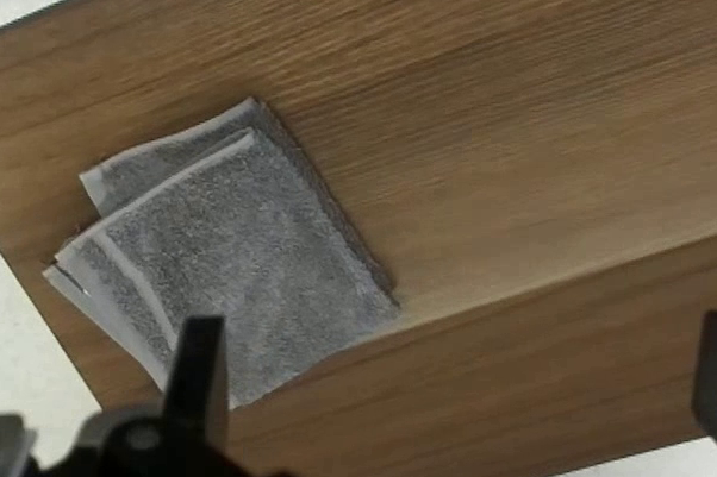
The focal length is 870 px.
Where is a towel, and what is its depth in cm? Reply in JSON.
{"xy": [248, 261], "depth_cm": 54.2}
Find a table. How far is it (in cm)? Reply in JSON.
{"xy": [629, 118], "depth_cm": 51.9}
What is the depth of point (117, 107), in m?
0.53
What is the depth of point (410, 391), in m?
0.63
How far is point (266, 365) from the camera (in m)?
0.57
